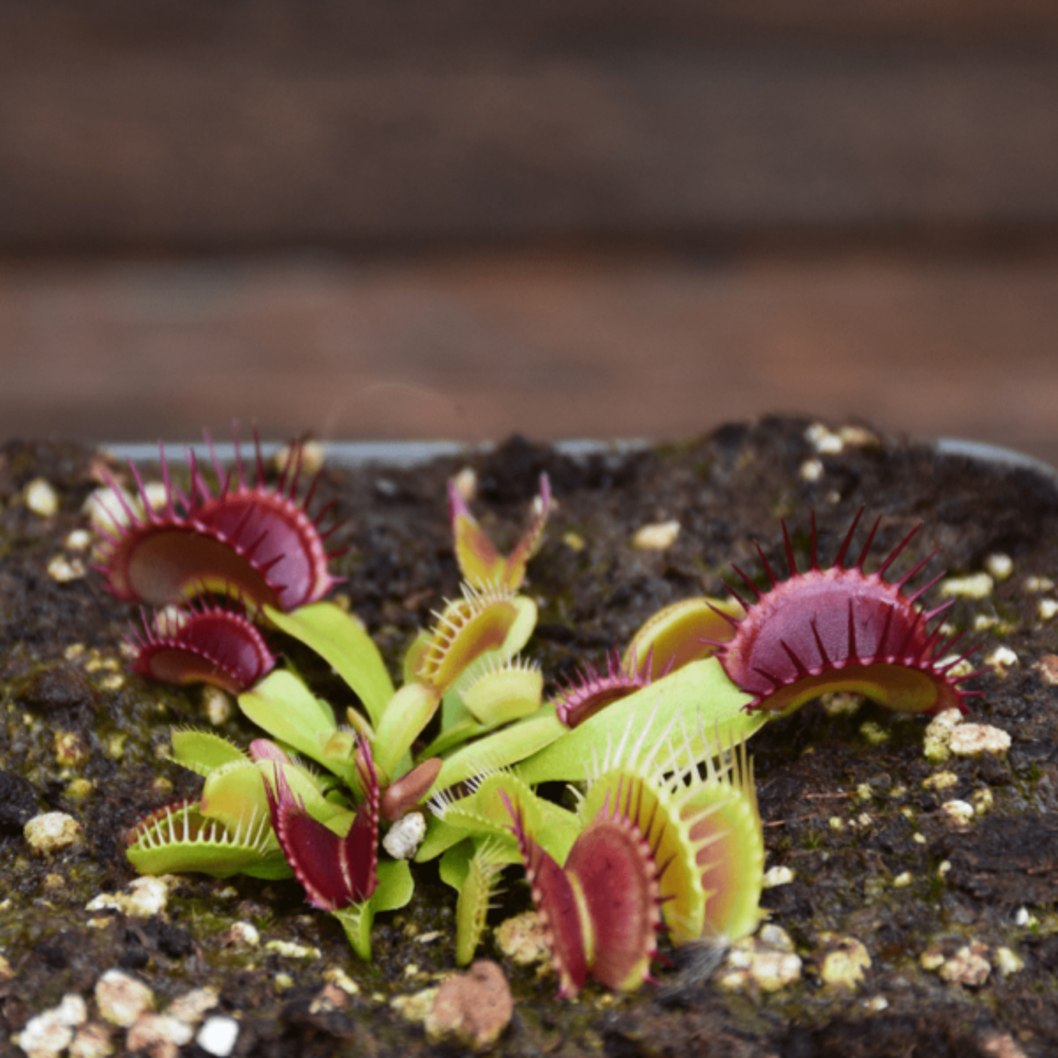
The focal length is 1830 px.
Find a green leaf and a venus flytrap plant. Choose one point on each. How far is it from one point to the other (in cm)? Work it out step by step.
Green leaf: at (649, 722), depth ≈ 18.4 cm
Venus flytrap plant: at (468, 753), depth ≈ 19.0 cm
Gap across the image ≈ 1.9 cm
Depth gap = 19.0 - 18.4 = 0.6 cm
Total distance = √(gap across the image² + depth gap²) = √(1.9² + 0.6²) = 2.0 cm
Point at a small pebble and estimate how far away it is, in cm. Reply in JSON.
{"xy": [471, 1007], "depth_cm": 16.2}
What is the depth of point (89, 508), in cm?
23.3
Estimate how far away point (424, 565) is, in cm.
23.2
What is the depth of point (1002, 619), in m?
0.21
